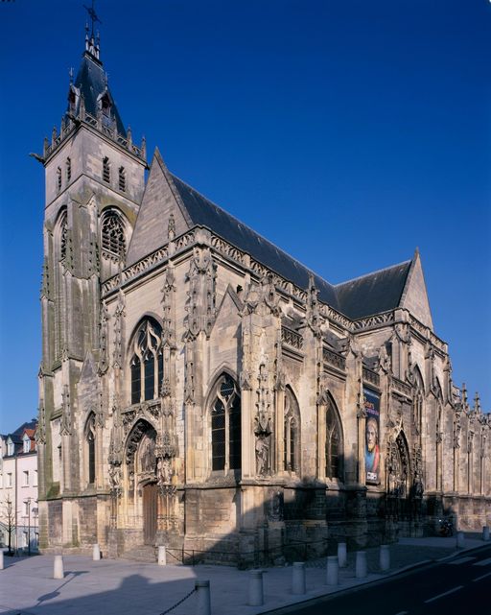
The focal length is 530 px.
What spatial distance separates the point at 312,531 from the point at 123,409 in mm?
8586

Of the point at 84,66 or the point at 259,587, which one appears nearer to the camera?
the point at 259,587

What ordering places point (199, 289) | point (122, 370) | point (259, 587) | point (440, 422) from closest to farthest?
point (259, 587) < point (199, 289) < point (122, 370) < point (440, 422)

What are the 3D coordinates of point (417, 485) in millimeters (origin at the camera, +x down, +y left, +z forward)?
(8718, -8414, 25875)

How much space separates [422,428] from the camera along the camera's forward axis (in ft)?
90.6

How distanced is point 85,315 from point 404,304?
17.1 meters

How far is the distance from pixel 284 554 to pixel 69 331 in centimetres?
1456

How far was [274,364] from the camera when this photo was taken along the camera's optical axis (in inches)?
632

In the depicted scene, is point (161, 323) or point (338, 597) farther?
point (161, 323)

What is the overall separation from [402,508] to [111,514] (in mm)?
13536

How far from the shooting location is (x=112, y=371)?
21.8 metres

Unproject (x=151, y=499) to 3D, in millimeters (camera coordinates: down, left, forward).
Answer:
(7116, 3505, 19641)

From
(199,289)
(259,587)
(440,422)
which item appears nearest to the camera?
(259,587)

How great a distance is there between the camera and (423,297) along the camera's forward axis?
33344mm

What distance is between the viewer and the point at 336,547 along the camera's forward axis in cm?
1862

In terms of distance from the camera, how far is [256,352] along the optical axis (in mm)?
15688

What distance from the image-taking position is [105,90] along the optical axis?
103 feet

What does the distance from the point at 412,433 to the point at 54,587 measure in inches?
773

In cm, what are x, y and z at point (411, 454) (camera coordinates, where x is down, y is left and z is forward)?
(733, -831, 2645)

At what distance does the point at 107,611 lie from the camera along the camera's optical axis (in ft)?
30.7

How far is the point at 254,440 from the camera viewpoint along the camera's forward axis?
1511 centimetres

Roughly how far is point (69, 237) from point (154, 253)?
707 cm

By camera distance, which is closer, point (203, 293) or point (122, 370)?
point (203, 293)
